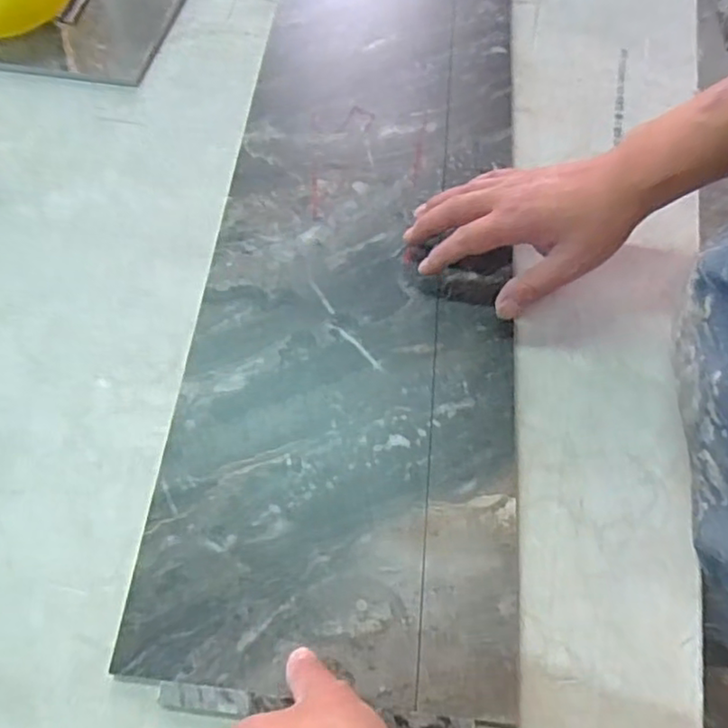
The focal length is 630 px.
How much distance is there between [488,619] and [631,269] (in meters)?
0.309

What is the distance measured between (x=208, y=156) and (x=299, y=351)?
0.246 meters

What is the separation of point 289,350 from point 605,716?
0.323 m

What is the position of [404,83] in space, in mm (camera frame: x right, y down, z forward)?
(41, -282, 626)

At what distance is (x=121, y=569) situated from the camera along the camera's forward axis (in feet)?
1.416

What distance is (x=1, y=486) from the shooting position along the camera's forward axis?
46.4 cm

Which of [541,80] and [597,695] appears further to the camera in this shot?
[541,80]

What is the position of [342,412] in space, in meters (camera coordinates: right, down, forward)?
(-0.016, 0.036, 0.472)

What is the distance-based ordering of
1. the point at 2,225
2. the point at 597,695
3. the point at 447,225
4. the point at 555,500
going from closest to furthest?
the point at 597,695
the point at 555,500
the point at 447,225
the point at 2,225

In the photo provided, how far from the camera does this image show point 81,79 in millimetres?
657

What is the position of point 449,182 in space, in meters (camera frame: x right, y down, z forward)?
(0.078, -0.165, 0.570)

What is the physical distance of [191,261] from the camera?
554 mm

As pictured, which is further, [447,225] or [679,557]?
[447,225]

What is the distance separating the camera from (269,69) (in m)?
0.643

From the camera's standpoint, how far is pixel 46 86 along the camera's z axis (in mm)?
651

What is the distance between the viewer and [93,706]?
0.397m

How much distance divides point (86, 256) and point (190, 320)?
0.418ft

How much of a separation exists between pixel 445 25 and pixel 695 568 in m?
0.569

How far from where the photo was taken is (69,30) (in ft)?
2.231

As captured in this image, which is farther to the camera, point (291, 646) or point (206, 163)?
point (206, 163)

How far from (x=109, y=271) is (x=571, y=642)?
0.465m

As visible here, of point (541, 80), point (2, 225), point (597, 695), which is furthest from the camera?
point (541, 80)

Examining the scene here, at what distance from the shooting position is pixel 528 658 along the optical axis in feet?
1.312
